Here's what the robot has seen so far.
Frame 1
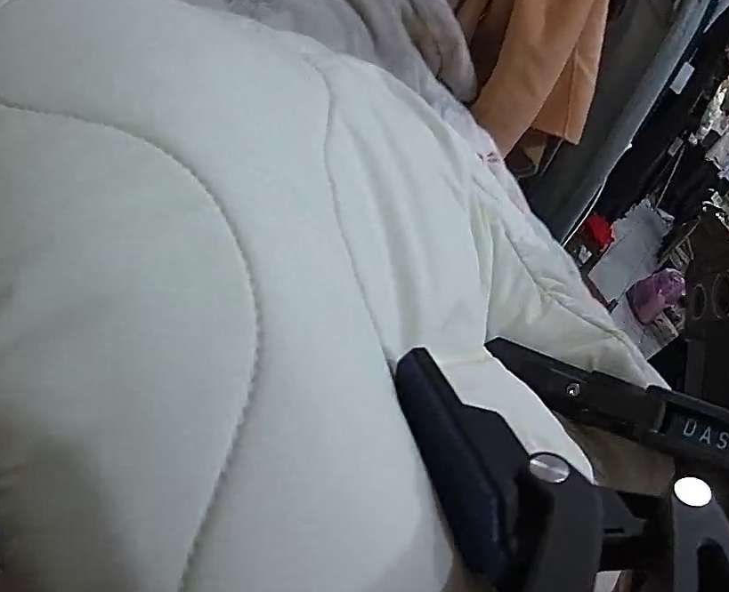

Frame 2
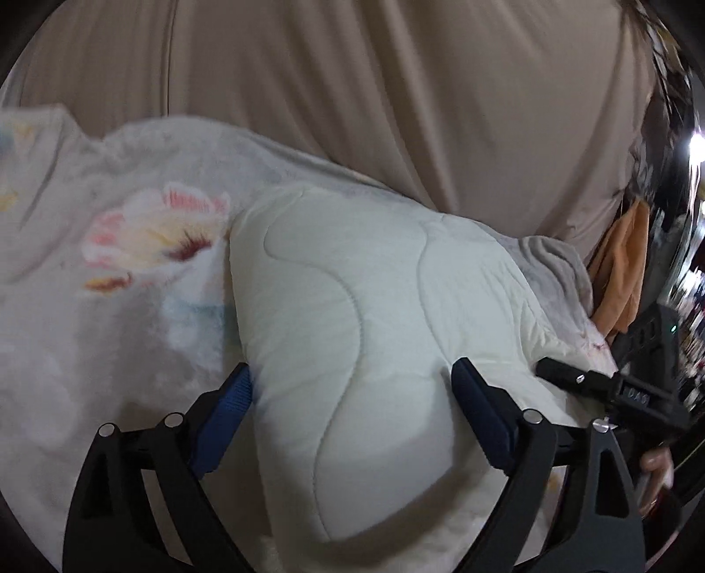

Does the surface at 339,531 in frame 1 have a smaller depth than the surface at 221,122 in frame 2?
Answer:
yes
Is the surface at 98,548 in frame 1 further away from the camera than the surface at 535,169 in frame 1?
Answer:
no
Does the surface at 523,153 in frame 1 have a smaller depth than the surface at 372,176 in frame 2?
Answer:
no
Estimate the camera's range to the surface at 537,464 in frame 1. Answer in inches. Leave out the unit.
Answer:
3.4
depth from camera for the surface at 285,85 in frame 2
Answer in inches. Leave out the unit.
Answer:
12.2
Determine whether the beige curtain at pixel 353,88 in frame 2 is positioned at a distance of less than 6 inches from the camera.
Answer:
no
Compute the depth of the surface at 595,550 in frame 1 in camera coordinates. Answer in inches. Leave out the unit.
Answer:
2.7
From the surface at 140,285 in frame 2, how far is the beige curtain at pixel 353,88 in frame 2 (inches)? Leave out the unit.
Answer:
14.8
